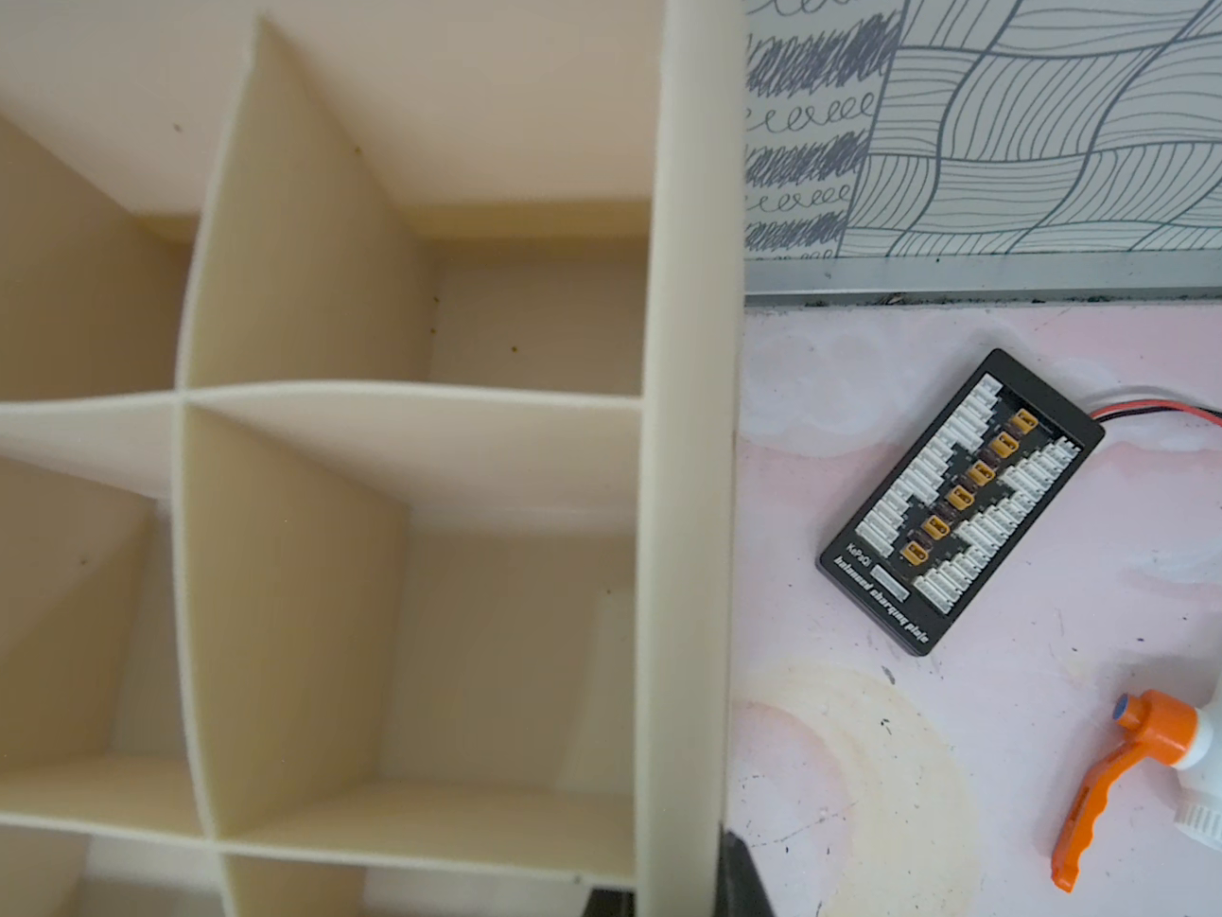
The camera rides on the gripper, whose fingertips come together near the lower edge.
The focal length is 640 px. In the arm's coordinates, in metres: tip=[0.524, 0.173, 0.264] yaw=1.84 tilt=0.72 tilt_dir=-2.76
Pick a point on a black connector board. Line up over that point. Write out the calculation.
Black connector board: at (916, 550)
Spot straight below the gripper: (669, 883)
Gap right in the image ≈ 0.103 m
Gap up in the image ≈ 0.092 m
Image right, in the arm's axes = (cos(yaw), sin(yaw)) = (cos(1.84), sin(1.84)) = (-0.266, 0.964)
Image up, in the arm's axes = (-sin(yaw), cos(yaw)) = (-0.964, -0.266)
Move = gap right × image right + gap up × image up = 0.103 × (-0.266, 0.964) + 0.092 × (-0.964, -0.266) = (-0.116, 0.075) m
Goal = tip + move = (0.524, 0.173) + (-0.116, 0.075) = (0.408, 0.248) m
Distance to move = √((-0.116)² + 0.075²) = 0.138 m
Lined up before the move (within 0.02 m)? 0.138 ≥ 0.02, so no
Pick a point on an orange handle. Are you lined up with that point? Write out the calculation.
Orange handle: at (1157, 720)
Spot straight below the gripper: (669, 883)
Gap right in the image ≈ 0.202 m
Gap up in the image ≈ 0.017 m
Image right, in the arm's axes = (cos(yaw), sin(yaw)) = (cos(1.84), sin(1.84)) = (-0.266, 0.964)
Image up, in the arm's axes = (-sin(yaw), cos(yaw)) = (-0.964, -0.266)
Move = gap right × image right + gap up × image up = 0.202 × (-0.266, 0.964) + 0.017 × (-0.964, -0.266) = (-0.070, 0.190) m
Goal = tip + move = (0.524, 0.173) + (-0.070, 0.190) = (0.454, 0.363) m
Distance to move = √((-0.070)² + 0.190²) = 0.202 m
Lined up (within 0.02 m)? 0.202 ≥ 0.02, so no
